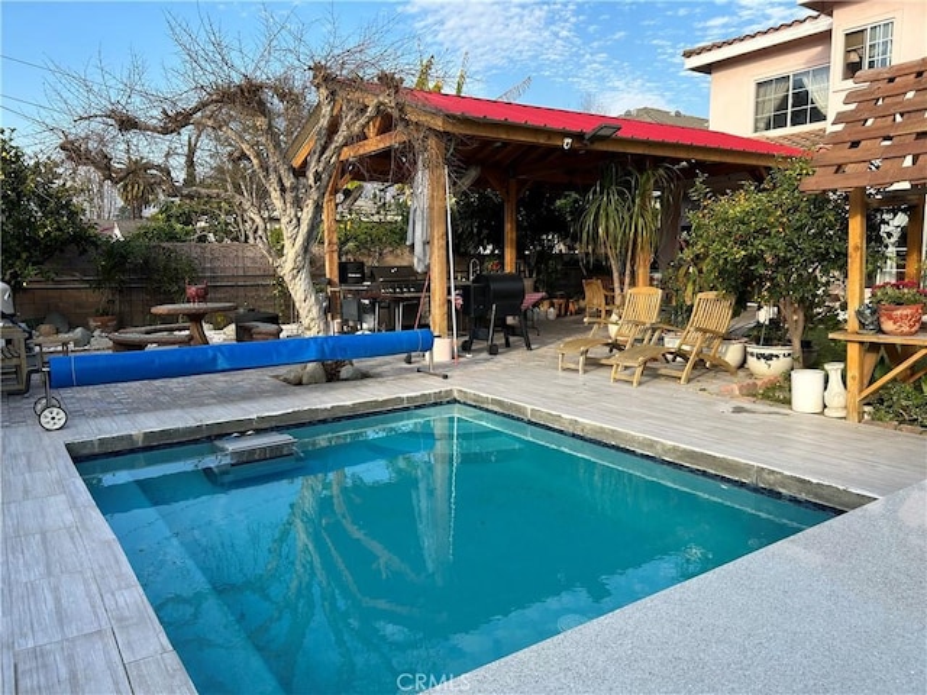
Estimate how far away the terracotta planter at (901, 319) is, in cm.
532.4
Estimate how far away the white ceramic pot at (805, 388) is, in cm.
596.1
